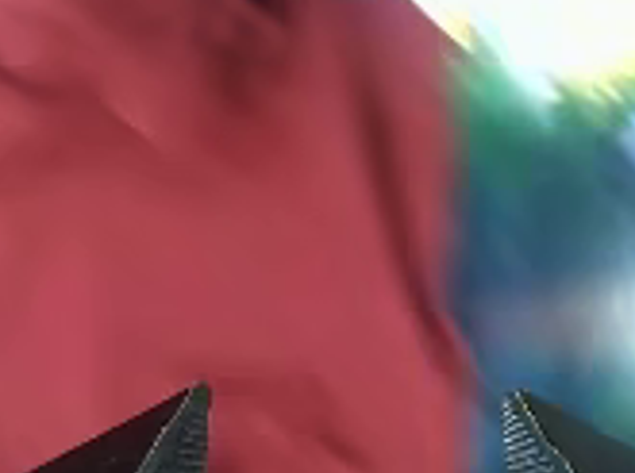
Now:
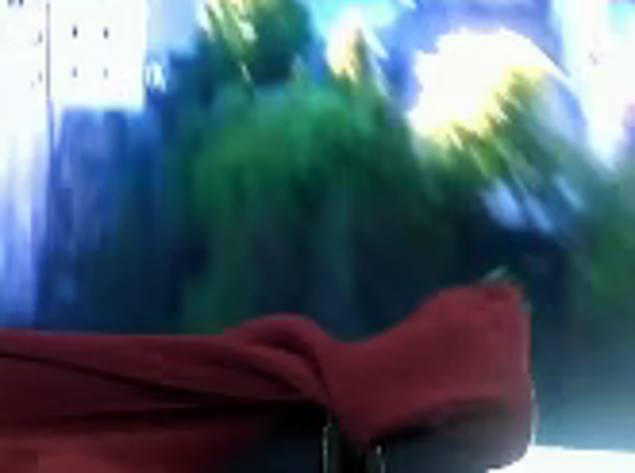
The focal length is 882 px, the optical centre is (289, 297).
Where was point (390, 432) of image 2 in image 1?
on the gripper
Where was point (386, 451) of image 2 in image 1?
on the gripper
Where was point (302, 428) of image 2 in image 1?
on the gripper
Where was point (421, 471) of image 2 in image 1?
on the gripper
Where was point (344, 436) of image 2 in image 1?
on the gripper
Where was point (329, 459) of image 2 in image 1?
on the gripper
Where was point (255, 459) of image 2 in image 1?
on the gripper
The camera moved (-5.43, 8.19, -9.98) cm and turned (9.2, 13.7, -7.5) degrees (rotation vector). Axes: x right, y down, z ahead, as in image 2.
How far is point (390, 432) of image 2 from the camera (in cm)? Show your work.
Match in image 1: it moves with the camera, so can't triangulate
Estimated depth ≈ 13.7 cm
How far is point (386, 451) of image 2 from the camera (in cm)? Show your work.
Match in image 1: it moves with the camera, so can't triangulate
Estimated depth ≈ 13.1 cm
